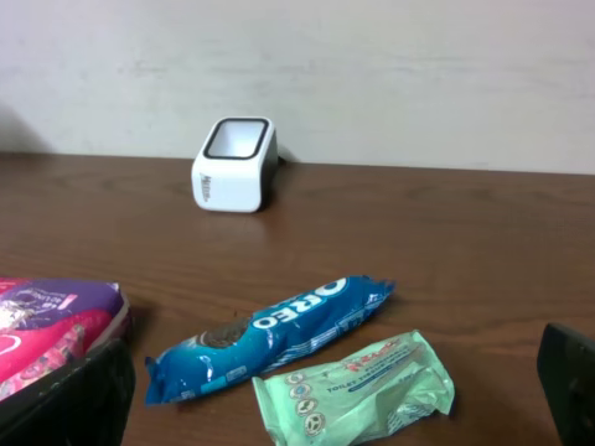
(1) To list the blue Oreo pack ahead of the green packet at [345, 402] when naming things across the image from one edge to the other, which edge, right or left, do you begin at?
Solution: Left
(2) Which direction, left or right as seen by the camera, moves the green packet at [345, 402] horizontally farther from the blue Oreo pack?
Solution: Right
